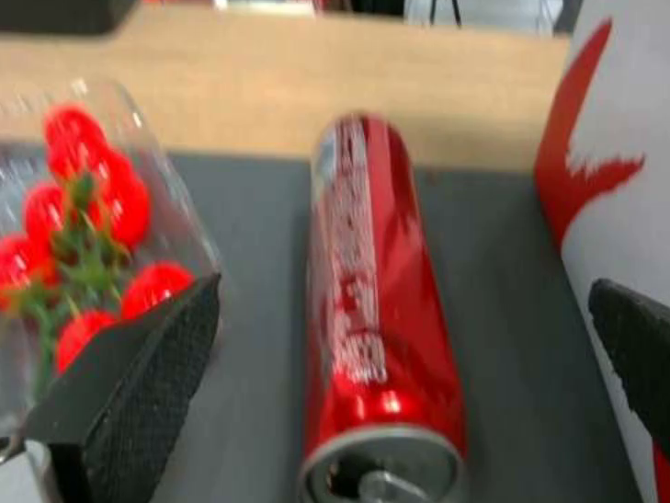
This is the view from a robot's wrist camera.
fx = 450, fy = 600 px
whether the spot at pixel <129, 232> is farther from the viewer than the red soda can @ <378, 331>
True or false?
true
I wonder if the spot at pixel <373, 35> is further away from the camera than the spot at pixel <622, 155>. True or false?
true
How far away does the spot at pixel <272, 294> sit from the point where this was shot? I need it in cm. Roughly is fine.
23 cm
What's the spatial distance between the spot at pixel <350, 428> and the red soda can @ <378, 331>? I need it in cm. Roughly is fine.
3 cm
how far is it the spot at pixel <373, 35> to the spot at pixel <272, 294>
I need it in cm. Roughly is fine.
30 cm
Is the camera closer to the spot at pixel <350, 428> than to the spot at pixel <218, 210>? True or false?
true
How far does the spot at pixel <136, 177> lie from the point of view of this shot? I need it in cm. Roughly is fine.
24 cm
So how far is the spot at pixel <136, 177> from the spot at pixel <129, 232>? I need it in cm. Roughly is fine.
3 cm
